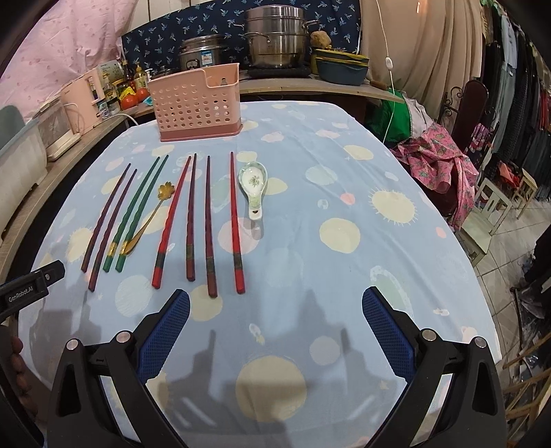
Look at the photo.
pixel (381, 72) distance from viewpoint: 84.9 centimeters.
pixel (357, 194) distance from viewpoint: 26.1 centimeters.
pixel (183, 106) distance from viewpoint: 33.5 centimeters.
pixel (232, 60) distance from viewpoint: 95.4 centimeters.
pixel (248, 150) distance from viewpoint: 33.6 centimeters.
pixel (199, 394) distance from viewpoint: 11.8 centimeters.
